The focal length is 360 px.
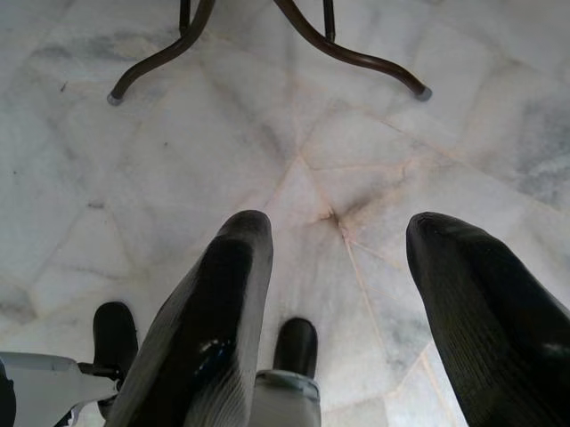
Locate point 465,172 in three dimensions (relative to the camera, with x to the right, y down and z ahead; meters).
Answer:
(0.345, -0.070, 0.674)

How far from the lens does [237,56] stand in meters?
0.77

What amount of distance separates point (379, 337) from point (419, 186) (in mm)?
287

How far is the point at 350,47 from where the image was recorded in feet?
2.47

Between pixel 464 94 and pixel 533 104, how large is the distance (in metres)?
0.14

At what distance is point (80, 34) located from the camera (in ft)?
2.70

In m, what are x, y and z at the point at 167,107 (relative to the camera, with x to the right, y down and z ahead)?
(-0.245, -0.213, 0.743)

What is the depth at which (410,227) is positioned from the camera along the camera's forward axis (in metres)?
0.10

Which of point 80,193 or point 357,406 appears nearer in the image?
point 357,406

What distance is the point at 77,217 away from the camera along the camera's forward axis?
69.6cm

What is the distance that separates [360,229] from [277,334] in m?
0.24

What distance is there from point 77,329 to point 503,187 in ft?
2.75

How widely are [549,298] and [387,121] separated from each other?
691mm

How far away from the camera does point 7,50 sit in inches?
32.44

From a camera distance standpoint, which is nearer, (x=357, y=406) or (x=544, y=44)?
(x=357, y=406)

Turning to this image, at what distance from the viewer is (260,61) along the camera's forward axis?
0.76 metres

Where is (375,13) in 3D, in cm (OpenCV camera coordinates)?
(20.1, -43.3, 78.2)

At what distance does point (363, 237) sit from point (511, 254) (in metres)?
0.60

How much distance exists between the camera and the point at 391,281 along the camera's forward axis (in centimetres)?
63.7

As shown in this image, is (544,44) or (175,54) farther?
(544,44)

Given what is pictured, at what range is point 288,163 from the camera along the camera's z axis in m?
0.70
